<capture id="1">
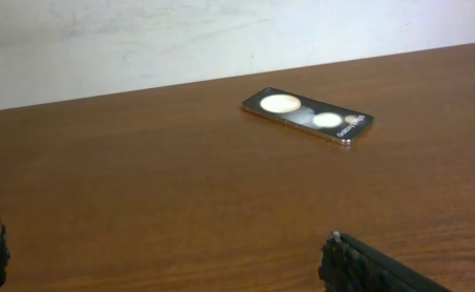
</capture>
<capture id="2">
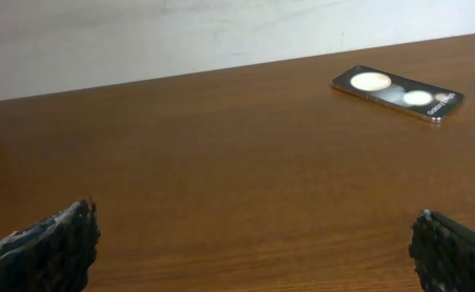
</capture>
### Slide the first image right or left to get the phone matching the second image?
right

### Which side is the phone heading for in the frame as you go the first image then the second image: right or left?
right

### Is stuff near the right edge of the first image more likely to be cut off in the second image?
yes

